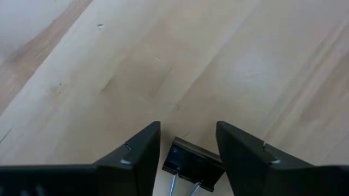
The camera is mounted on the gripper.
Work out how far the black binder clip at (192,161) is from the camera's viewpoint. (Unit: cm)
I'd say 10.6 centimeters.
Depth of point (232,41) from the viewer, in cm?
11.2 centimeters, roughly.
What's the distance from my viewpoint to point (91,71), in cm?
Depth: 11.5 centimeters.
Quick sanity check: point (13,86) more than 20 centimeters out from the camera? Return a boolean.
false
